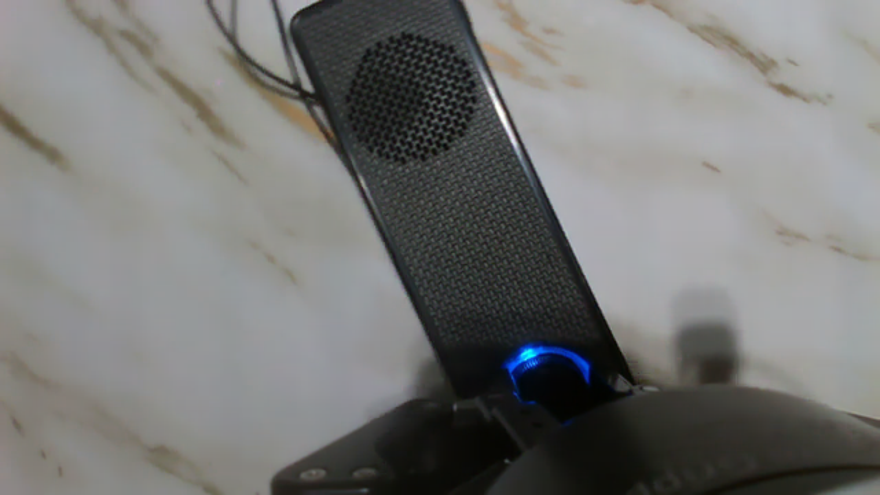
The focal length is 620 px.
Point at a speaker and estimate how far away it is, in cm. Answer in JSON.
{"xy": [499, 286], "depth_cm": 21.9}
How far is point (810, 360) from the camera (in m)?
0.272
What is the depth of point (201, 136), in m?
0.276
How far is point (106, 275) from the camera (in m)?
0.276
